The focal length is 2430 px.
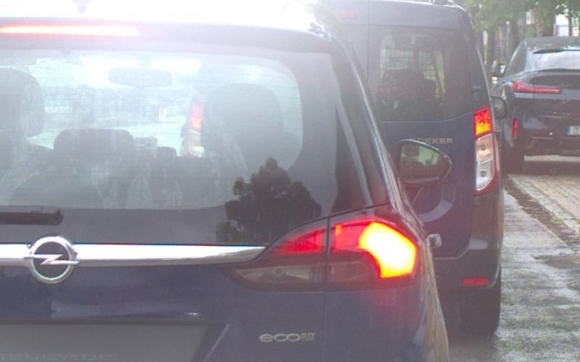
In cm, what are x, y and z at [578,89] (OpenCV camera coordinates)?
(329, -104, 2764)

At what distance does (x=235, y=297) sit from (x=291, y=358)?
0.67 feet

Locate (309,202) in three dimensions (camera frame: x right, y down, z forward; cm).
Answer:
(4, 5, 534)

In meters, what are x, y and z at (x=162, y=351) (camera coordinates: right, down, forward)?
(-0.28, 0.37, 5.34)

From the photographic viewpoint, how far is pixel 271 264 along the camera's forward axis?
211 inches

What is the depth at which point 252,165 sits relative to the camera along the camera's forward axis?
529 cm

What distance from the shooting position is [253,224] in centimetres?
537

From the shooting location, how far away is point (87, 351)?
5.36 metres

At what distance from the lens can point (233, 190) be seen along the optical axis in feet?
18.3

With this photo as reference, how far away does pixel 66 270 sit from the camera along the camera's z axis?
5200 mm

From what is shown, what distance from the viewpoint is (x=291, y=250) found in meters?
5.29

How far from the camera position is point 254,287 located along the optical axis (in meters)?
5.29

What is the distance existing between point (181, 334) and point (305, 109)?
569 millimetres

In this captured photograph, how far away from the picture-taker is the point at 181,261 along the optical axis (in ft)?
17.4
